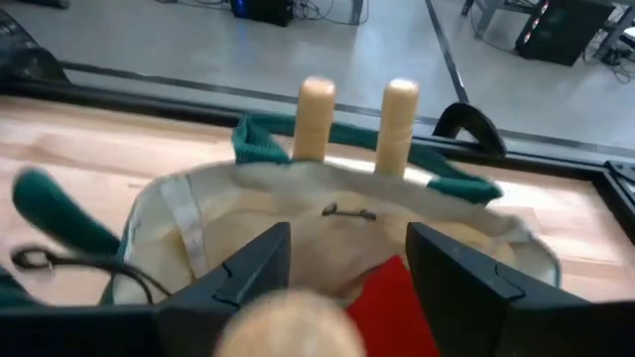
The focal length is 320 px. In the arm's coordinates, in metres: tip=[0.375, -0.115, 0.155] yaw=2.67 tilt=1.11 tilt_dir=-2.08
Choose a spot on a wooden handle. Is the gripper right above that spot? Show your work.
Wooden handle: at (316, 98)
Going straight down, the gripper lands: below the image
Error right in the image: about -0.016 m
Error up in the image: about 0.062 m
Image right, in the arm's axes = (cos(yaw), sin(yaw)) = (cos(2.67), sin(2.67)) = (-0.891, 0.454)
Image up, in the arm's axes = (-sin(yaw), cos(yaw)) = (-0.454, -0.891)
Move = error right * image right + error up * image up = -0.016 * (-0.891, 0.454) + 0.062 * (-0.454, -0.891) = (-0.014, -0.063) m
Target = tip + move = (0.375, -0.115) + (-0.014, -0.063) = (0.361, -0.178) m
Length of the move = sqrt((-0.014)^2 + (-0.063)^2) = 0.065 m
Lined up (within 0.02 m)? 0.065 >= 0.02, so no
